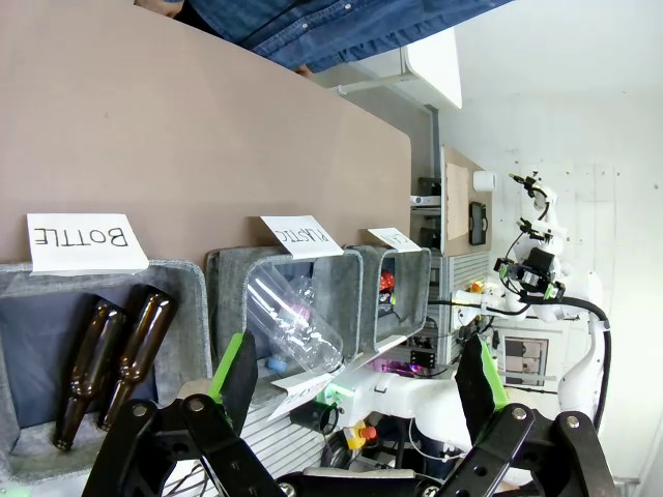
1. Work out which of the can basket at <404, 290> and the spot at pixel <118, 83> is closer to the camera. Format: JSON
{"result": "spot at pixel <118, 83>"}
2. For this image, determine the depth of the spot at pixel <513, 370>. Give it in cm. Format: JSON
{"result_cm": 260.5}
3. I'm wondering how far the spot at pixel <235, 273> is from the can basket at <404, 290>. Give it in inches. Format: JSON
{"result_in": 24.3}
